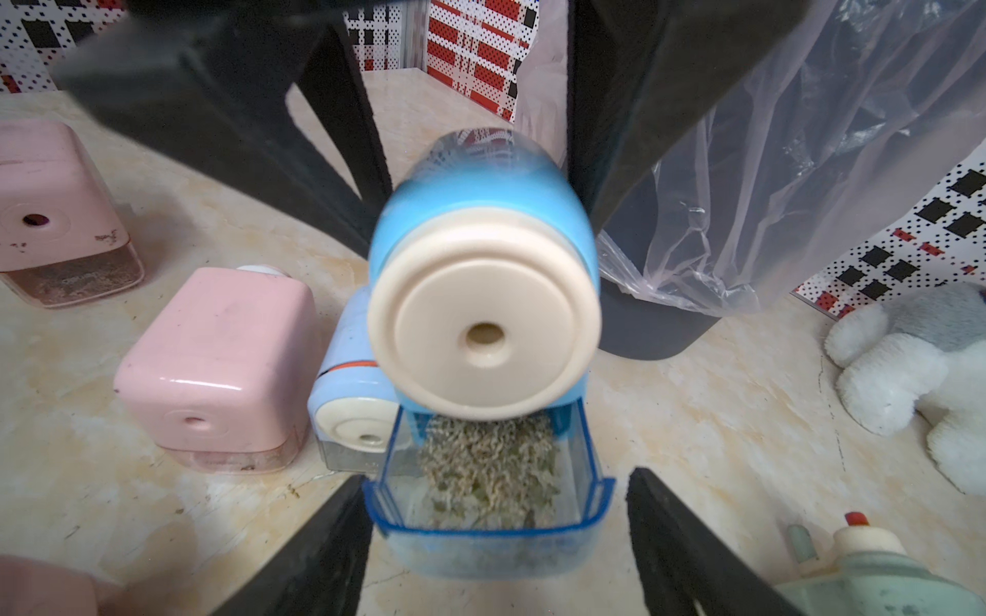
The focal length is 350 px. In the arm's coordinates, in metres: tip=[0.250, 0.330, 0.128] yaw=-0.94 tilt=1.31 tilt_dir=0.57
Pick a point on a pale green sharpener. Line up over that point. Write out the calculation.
Pale green sharpener: at (868, 580)
Where the gripper would land: (444, 594)
Gap right in the image ≈ 0.182 m
Gap up in the image ≈ 0.002 m
Image right, in the arm's axes = (cos(yaw), sin(yaw)) = (cos(-0.94), sin(-0.94)) = (0.590, -0.808)
Image up, in the arm's axes = (-sin(yaw), cos(yaw)) = (0.808, 0.590)
Move = gap right · image right + gap up · image up = 0.182 · (0.590, -0.808) + 0.002 · (0.808, 0.590) = (0.109, -0.146) m
New position = tip + move = (0.250, 0.330) + (0.109, -0.146) = (0.359, 0.184) m
Distance to move = √(0.109² + (-0.146)²) = 0.182 m
Lined up before the move (within 0.02 m)? 0.182 ≥ 0.02, so no
